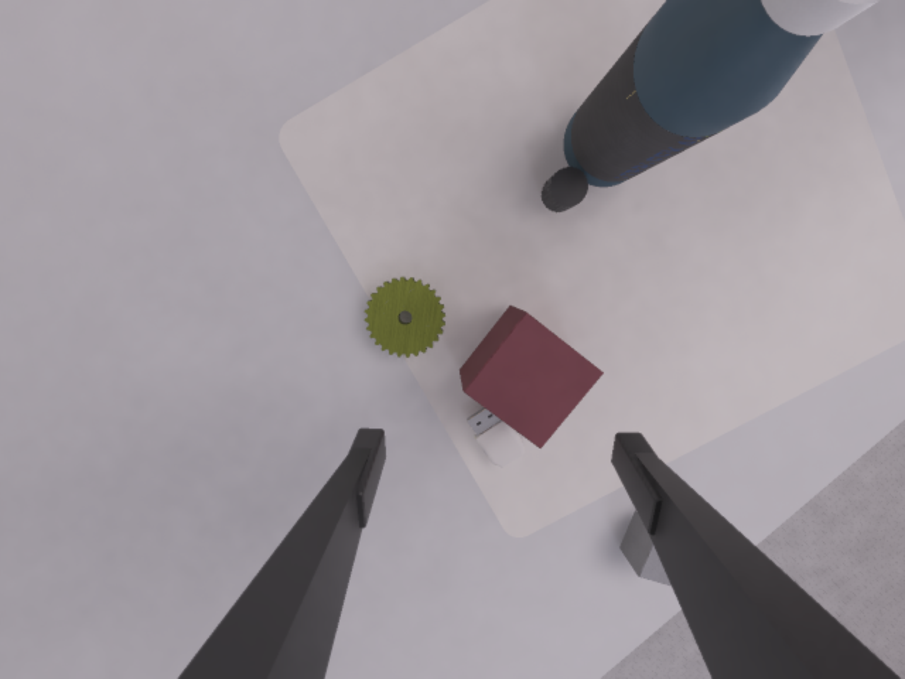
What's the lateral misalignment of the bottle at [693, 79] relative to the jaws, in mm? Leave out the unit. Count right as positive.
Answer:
60
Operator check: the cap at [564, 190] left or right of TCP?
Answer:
right
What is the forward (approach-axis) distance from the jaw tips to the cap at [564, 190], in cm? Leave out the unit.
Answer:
11.0
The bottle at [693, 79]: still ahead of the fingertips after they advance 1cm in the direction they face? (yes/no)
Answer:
Yes
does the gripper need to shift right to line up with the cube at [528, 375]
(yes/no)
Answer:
Yes
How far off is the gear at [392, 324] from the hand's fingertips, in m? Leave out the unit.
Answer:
0.115
